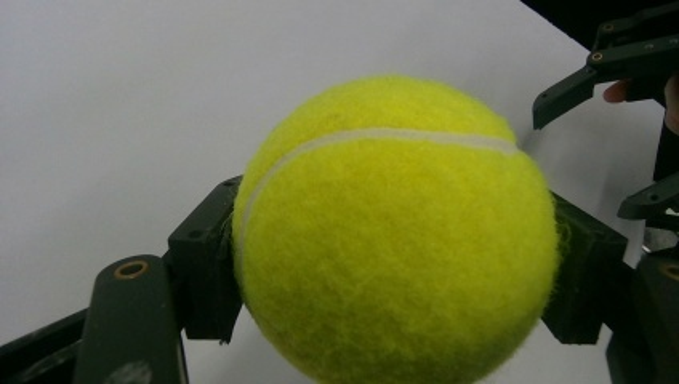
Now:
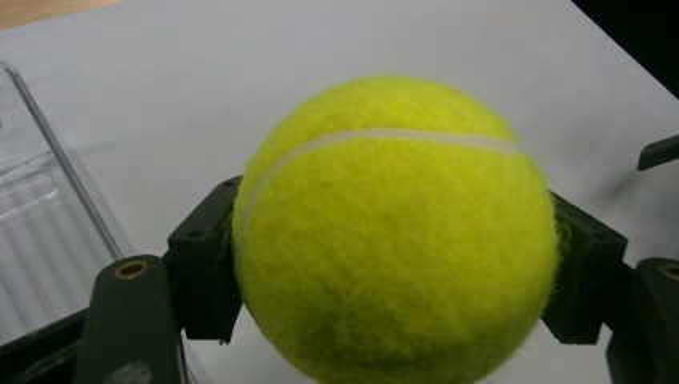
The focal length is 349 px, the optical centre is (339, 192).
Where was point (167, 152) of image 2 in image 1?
out of view
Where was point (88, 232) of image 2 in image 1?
out of view
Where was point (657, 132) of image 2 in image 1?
[549, 72]
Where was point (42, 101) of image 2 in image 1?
out of view
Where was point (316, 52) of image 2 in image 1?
[22, 53]
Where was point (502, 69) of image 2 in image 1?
[347, 28]
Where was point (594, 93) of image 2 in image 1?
[472, 38]
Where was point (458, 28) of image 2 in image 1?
out of view
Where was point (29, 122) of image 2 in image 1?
out of view
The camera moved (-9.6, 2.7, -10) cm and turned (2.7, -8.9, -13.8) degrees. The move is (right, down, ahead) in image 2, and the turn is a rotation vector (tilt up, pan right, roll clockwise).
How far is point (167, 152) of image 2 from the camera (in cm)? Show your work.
Same point in image 1: out of view, so can't triangulate
Depth ~ 24.4 cm
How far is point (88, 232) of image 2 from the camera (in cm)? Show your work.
Same point in image 1: out of view, so can't triangulate
Depth ~ 21.2 cm
